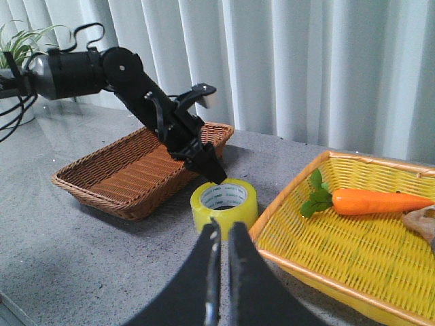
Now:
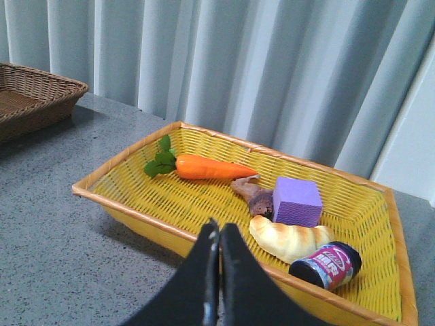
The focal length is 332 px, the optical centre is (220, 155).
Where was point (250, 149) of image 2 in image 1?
[419, 173]
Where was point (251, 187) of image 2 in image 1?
[430, 222]
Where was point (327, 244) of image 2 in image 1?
out of view
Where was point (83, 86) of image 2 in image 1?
[229, 128]
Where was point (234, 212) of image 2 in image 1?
[413, 254]
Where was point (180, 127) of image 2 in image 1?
[329, 157]
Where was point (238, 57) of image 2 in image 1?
[383, 65]
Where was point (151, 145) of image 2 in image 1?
[303, 183]
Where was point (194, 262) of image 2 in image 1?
on the gripper
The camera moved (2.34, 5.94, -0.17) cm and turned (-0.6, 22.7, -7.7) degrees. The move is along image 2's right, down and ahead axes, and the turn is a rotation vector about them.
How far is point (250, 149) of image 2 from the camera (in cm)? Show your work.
Same point in image 1: (419, 173)
Lens distortion: small
Without the rotation = (419, 173) rotated by (0.6, -22.7, 7.7) degrees = (265, 182)
Parallax in y = 182 - 149 = 33 px
Pixels from centre = 182 - 155 = 27 px
Depth = (focal length × move down - pixels from centre × move ahead) / parallax = (332 × 5.94 - 27 × (-0.17)) / 33 = (1972.08 - (-4.59)) / 33 = 1976.67 / 33 = 59.9 cm
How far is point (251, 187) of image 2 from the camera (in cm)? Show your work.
Same point in image 1: (430, 222)
Lens distortion: small
Without the rotation = (430, 222) rotated by (0.6, -22.7, 7.7) degrees = (268, 225)
Parallax in y = 225 - 187 = 38 px
Pixels from centre = 225 - 155 = 70 px
Depth = (focal length × move down - pixels from centre × move ahead) / parallax = (332 × 5.94 - 70 × (-0.17)) / 38 = (1972.08 - (-11.9)) / 38 = 1983.98 / 38 = 52.2 cm
